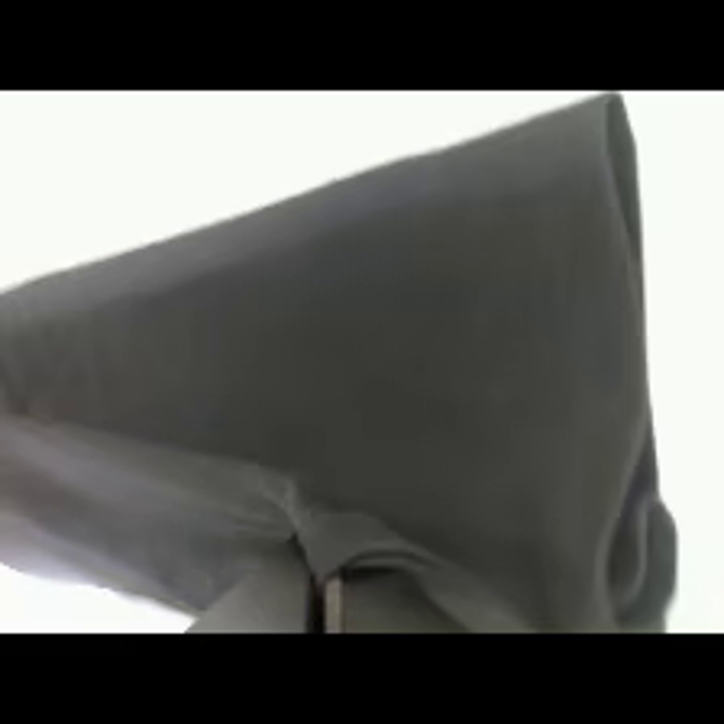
So how far away from us is the spot at x=386, y=137 in this picture, in inches? 8.8 inches
If I'm looking through this camera, how far away is the spot at x=328, y=159, in inches? 9.4 inches
Does the spot at x=340, y=153 lie beyond 4.9 inches of the camera? Yes or no? yes
How far off is the spot at x=328, y=153 from whoever took this picture, in inches? 9.4 inches
What depth does the camera see the spot at x=667, y=292 at, in inches? 7.2 inches
